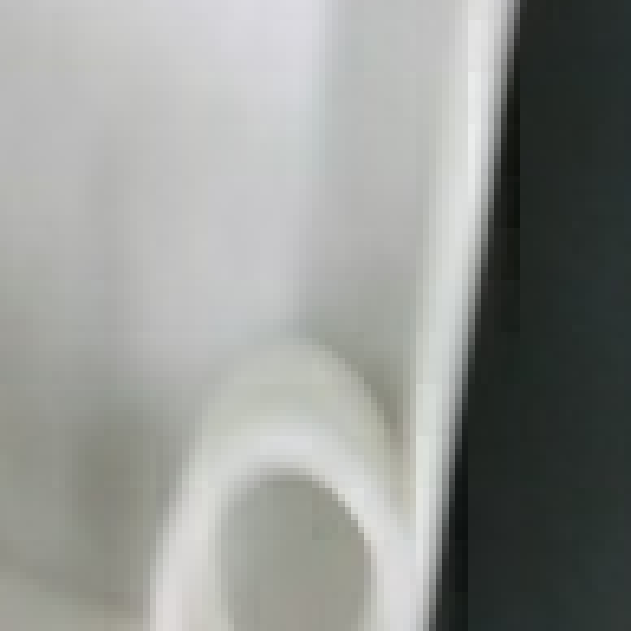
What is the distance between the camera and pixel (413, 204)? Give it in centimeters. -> Approximately 14.8 cm.
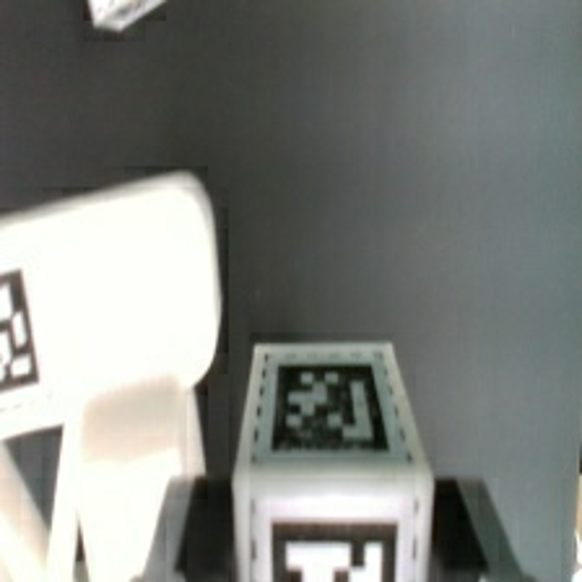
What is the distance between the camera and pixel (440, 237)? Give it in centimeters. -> Approximately 21.9 cm.
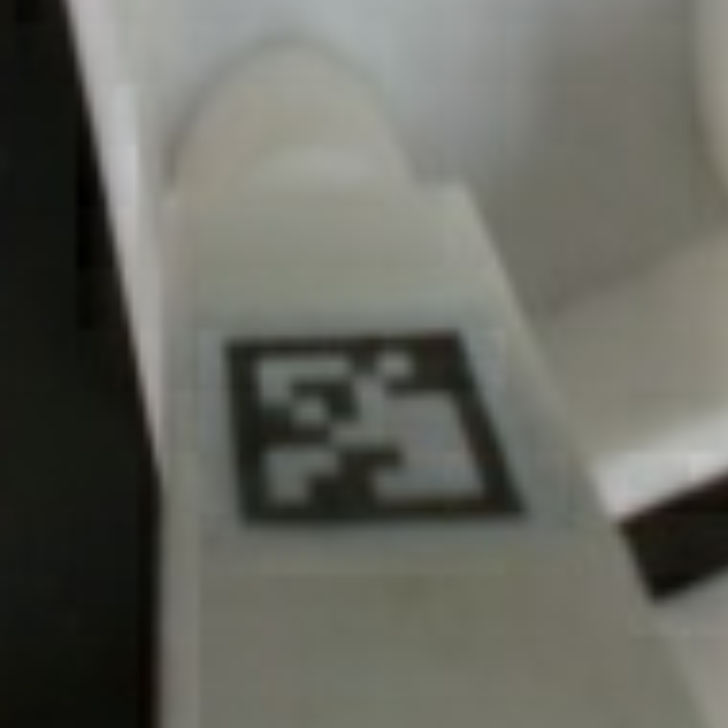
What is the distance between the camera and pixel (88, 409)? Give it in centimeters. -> Approximately 15.2 cm.
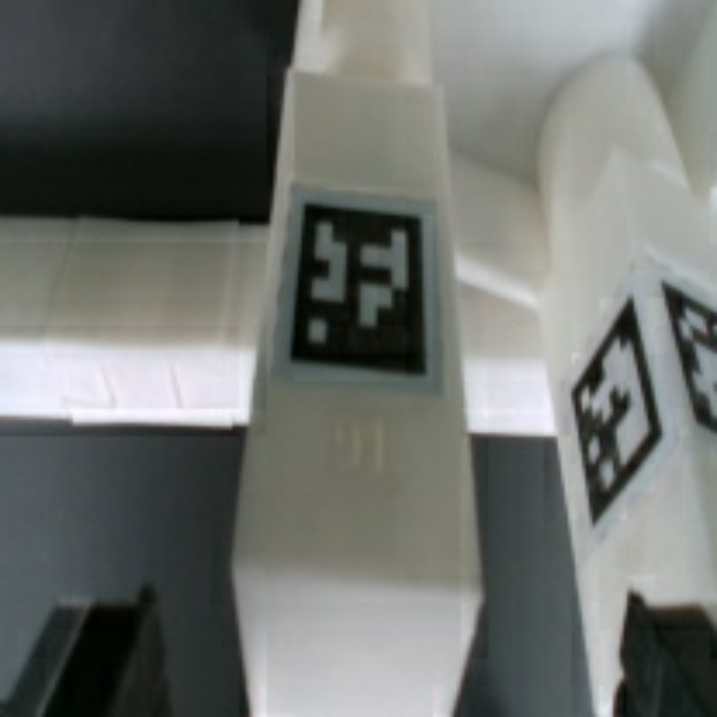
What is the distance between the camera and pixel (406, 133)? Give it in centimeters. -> Approximately 10.6 cm.
